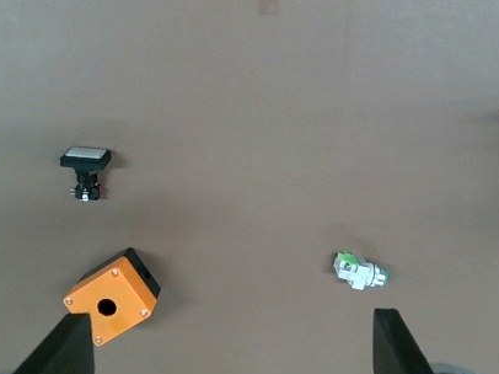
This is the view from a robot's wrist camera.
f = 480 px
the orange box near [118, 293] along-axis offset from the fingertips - 36.4 cm.
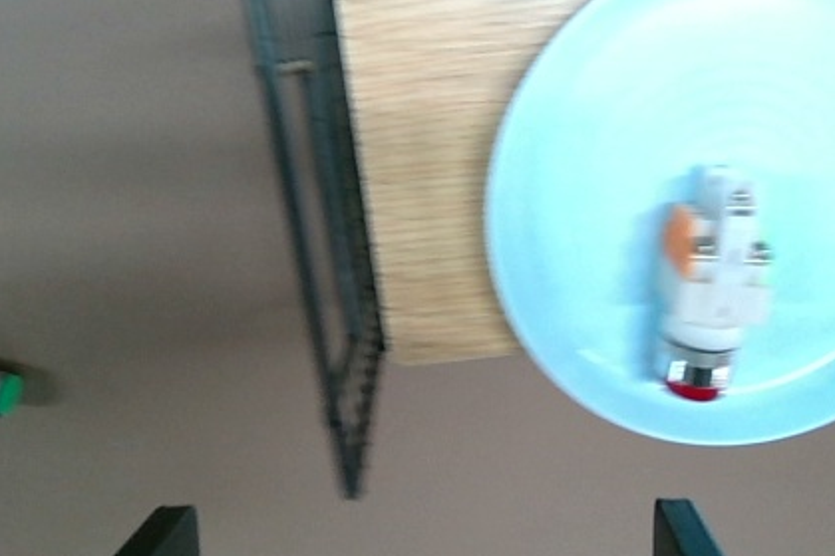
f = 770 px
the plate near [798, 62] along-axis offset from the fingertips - 12.0 cm.
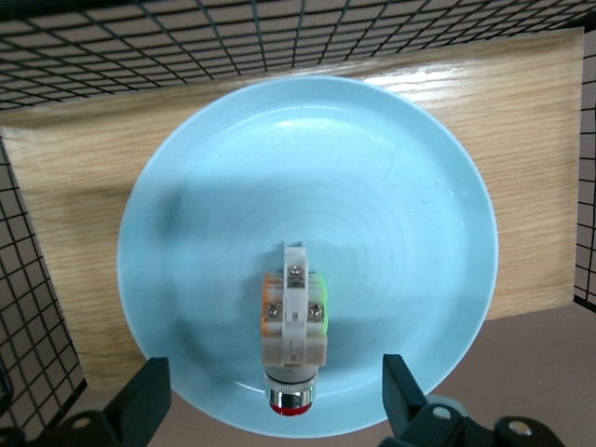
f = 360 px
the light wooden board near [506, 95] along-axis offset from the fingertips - 2.9 cm.
